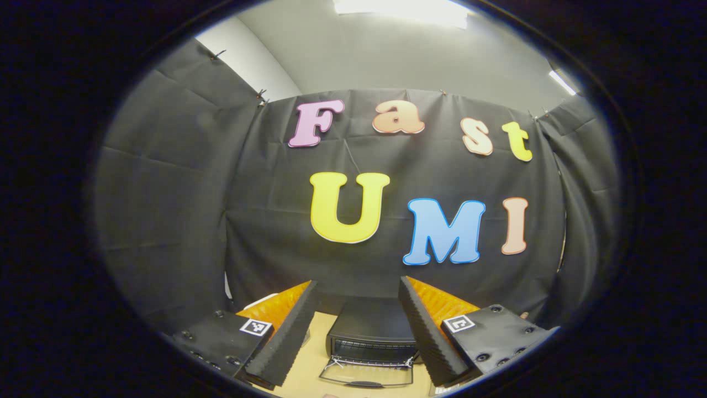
- camera range to the electric oven at (373, 331): 37.7 centimetres
- foreground pick, the surface at (459, 261) vs the surface at (351, 98): the surface at (459, 261)
- depth at the surface at (392, 126): 76.1 centimetres
- d(the surface at (416, 81), the electric oven at (373, 331)): 253.7 centimetres
